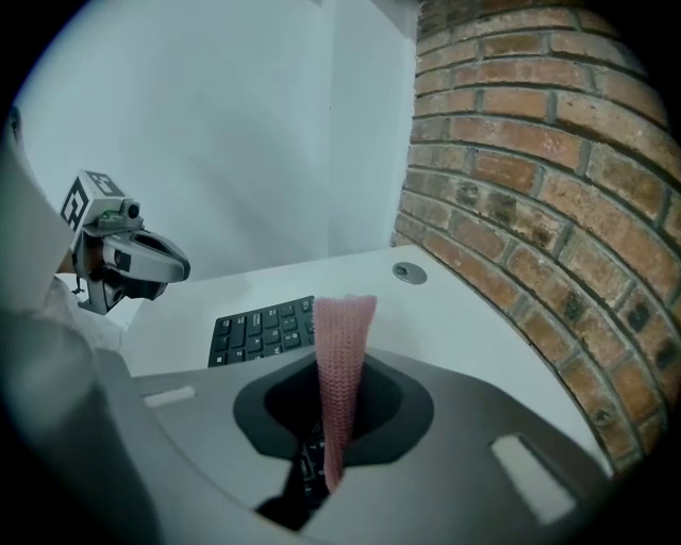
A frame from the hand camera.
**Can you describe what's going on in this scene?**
A gripper seen from its own camera is holding a strip of pink knitted-looking material above a white desk with a black keyboard on it. Another gray gripper-like device with black-and-white square markers is off to the left. Behind the desk are a plain pale wall and a brick wall.

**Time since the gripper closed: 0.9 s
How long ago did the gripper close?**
0.9 s ago

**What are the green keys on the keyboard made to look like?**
The keys are black, not green.

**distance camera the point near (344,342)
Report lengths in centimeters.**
7.3

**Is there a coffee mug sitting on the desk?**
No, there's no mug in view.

